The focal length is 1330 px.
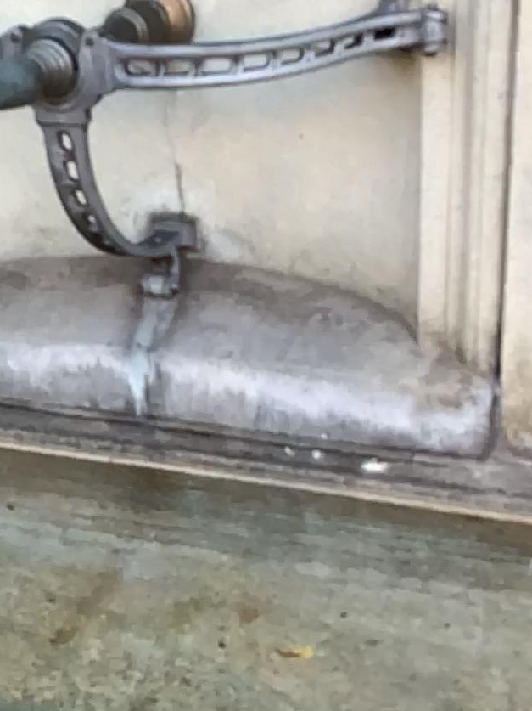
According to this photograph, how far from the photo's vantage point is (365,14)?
150cm

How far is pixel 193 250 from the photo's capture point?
1785 mm

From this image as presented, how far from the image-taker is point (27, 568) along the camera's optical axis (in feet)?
6.37

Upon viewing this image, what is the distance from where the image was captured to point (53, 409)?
5.90 ft

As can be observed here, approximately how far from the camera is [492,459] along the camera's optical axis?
5.29ft

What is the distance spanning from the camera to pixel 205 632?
1876mm

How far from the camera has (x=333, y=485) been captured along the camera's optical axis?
1.70 metres

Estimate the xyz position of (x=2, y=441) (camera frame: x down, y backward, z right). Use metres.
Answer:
(0.12, -1.85, -0.37)

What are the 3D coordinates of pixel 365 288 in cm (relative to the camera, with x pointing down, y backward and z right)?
(-8, -168, 12)

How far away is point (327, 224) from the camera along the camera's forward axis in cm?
168

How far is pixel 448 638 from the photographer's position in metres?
1.59

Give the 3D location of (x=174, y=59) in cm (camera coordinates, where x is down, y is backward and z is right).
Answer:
(-32, -143, -10)
